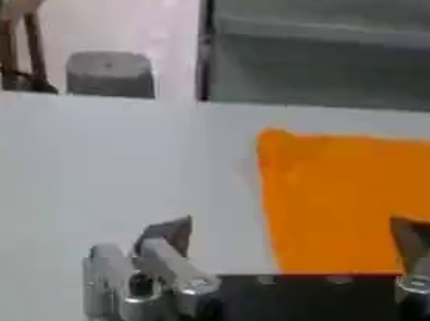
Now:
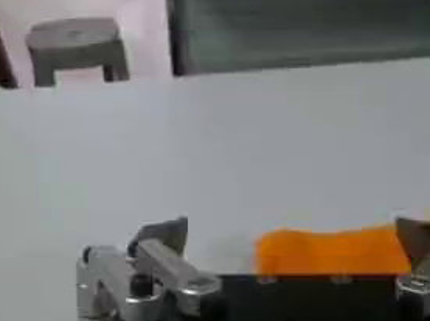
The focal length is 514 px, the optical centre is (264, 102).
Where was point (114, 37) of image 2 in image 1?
[145, 73]
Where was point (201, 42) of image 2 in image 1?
[227, 86]
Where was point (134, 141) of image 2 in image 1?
[186, 146]
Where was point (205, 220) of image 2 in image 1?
[243, 206]
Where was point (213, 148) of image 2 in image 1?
[249, 158]
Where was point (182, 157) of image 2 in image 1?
[225, 161]
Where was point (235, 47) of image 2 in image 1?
[255, 96]
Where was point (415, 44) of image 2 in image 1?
[424, 113]
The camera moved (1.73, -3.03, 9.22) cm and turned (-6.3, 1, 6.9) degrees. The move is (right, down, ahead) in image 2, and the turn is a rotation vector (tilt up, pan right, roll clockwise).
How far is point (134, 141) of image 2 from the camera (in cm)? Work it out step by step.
Same point in image 1: (186, 146)
Lens distortion: small
Without the rotation = (186, 146) rotated by (6.3, -1, -6.9) degrees = (180, 99)
Parallax in x = 180 - 134 = 46 px
Pixels from centre = 180 - 264 = -84 px
Depth = (focal length * move right - pixels from centre * move ahead) / parallax = (514 * 1.73 - (-84) * 9.22) / 46 = (889.22 - (-774.48)) / 46 = 1663.7 / 46 = 36.2 cm
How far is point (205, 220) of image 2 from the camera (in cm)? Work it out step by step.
Same point in image 1: (243, 206)
Lens distortion: small
Without the rotation = (243, 206) rotated by (6.3, -1, -6.9) degrees = (244, 151)
Parallax in y = 151 - 220 = -69 px
Pixels from centre = 151 - 102 = 49 px
Depth = (focal length * move down - pixels from centre * move ahead) / parallax = (514 * (-3.03) - 49 * 9.22) / (-69) = (-1557.42 - 451.78) / (-69) = -2009.2 / (-69) = 29.1 cm
